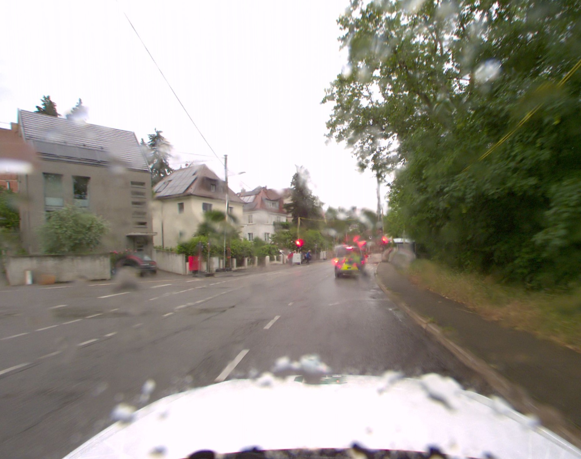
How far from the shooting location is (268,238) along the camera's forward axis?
56.9 meters

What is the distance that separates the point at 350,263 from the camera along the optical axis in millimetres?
19342

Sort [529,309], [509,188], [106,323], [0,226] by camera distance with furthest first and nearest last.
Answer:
[0,226] → [106,323] → [509,188] → [529,309]

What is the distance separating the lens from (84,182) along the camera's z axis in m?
28.3

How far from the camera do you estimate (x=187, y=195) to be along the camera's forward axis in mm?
36699

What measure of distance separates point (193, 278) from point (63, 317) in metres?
11.3

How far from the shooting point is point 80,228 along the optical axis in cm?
2104

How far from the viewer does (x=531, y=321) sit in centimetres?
512

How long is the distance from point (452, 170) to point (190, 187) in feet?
111

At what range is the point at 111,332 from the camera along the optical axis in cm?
675

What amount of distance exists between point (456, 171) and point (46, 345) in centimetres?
1011

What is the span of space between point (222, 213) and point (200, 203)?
3.58 meters

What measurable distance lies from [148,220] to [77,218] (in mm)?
6834

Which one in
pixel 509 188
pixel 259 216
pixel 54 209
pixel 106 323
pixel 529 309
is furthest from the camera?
pixel 259 216

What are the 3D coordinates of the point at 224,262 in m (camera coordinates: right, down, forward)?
(-5.02, 2.57, 25.22)

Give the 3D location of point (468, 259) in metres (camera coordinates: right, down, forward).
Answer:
(6.73, 1.11, 11.49)

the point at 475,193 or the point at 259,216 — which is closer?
the point at 475,193

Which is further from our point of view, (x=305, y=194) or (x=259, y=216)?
(x=305, y=194)

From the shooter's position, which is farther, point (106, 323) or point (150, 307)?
point (150, 307)

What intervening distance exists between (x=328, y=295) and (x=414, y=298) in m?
3.36

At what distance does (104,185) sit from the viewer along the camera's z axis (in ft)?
87.0

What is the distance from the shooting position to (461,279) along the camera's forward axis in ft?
31.0

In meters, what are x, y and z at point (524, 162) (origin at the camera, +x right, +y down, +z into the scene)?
(4.88, -1.37, 6.40)
